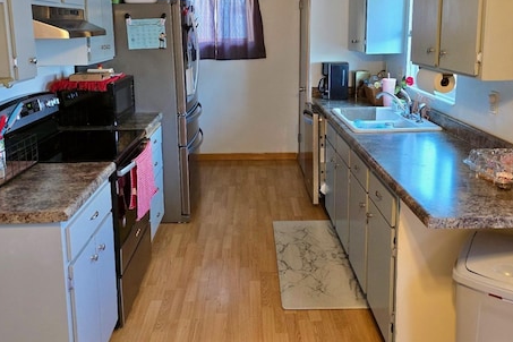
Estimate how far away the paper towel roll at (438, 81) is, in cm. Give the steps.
Opposite edges: (416, 78), (455, 85)
Real size ≈ 21.8 cm
Size in the image = √((455 − 416)² + (85 − 78)²) = 40 px
Focal length ≈ 460 px
Depth = focal length × real size ÷ size in the image = 460 × 21.8 ÷ 40 = 250.7 cm
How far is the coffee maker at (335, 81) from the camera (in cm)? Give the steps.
Opposite edges: (333, 61), (333, 100)
Real size ≈ 33.6 cm
Size in the image = 100 − 61 = 39 px
Depth = focal length × real size ÷ size in the image = 460 × 33.6 ÷ 39 = 396.3 cm
